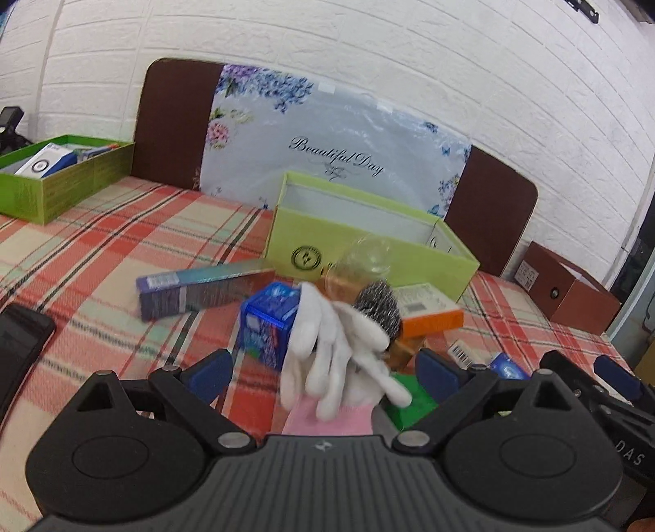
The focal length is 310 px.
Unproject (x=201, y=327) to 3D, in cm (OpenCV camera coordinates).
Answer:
(-11.1, 4.6, 26.0)

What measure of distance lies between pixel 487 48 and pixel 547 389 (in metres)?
0.630

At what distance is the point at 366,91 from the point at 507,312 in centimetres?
46.6

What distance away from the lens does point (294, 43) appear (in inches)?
16.37

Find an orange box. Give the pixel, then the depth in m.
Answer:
[430,313], 0.280 m

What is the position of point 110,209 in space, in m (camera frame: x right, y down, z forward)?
(-0.319, -0.101, 0.367)

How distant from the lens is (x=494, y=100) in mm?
454

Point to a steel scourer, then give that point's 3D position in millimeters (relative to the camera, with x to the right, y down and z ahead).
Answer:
(379,307), at (49, 27, 263)

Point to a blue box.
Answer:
(268, 323)

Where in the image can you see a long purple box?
[197, 293]

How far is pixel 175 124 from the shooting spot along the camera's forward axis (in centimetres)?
46.2

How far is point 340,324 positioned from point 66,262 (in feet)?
1.012

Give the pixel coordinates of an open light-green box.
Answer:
[420, 262]

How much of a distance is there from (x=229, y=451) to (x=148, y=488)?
0.069ft

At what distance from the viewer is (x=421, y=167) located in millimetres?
510

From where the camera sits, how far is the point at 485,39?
1.272ft

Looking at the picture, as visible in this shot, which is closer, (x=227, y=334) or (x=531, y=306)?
(x=227, y=334)

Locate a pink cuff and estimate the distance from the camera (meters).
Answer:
[331,425], 0.194 meters

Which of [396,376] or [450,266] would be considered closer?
[396,376]

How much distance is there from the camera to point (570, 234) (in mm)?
593

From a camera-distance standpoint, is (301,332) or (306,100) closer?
(301,332)

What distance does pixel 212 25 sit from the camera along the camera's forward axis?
1.262 feet

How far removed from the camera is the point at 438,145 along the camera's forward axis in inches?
19.25
